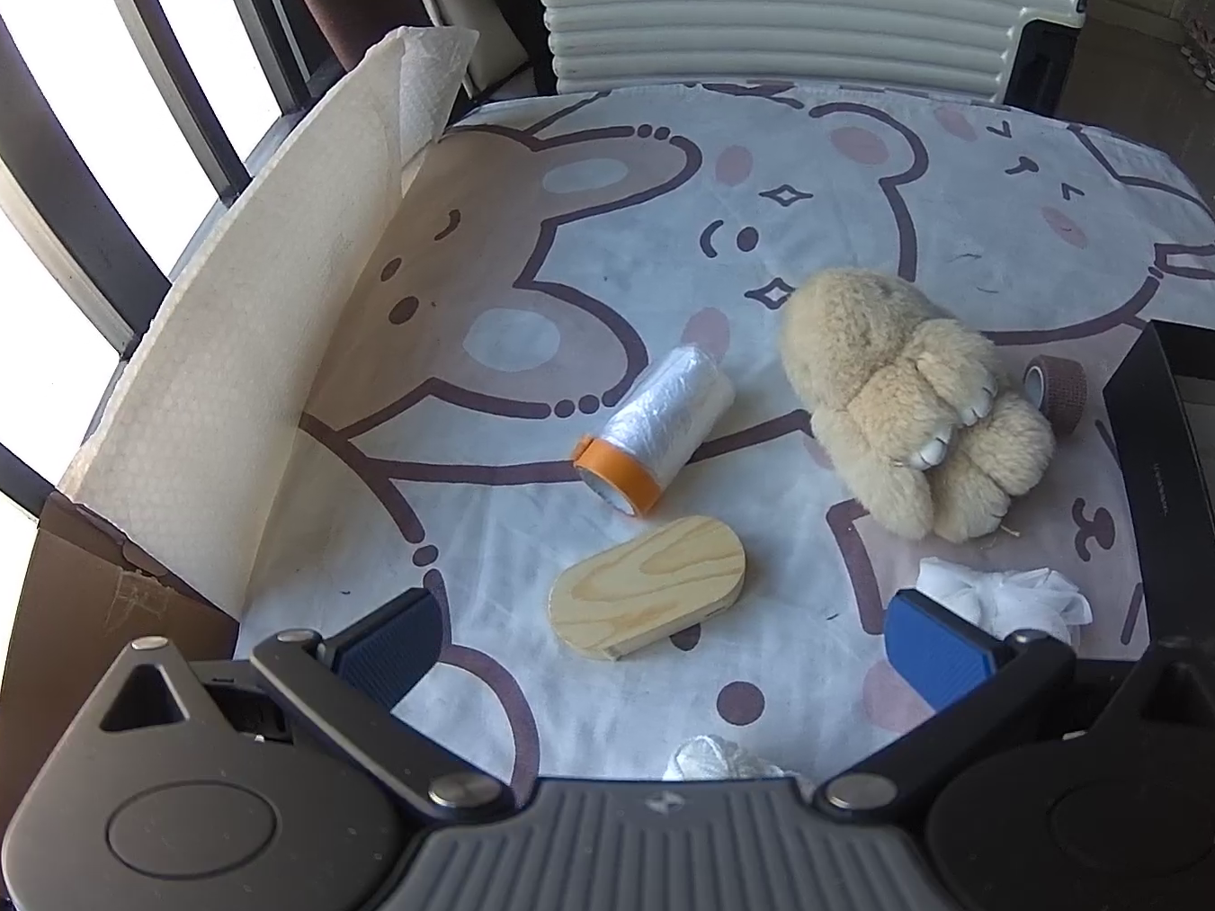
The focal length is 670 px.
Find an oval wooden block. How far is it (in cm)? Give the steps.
Position in the image: (650, 585)
Edge pixels: (554, 631), (743, 545)
Span in the image = sqrt((743 - 554)**2 + (631 - 545)**2) = 208 px
Physical span ~ 9.0 cm
Depth = focal length * physical span / span in the image = 670 * 9.0 / 208 = 29.0 cm
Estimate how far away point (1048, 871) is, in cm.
3.9
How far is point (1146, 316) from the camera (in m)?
0.33
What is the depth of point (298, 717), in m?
0.07
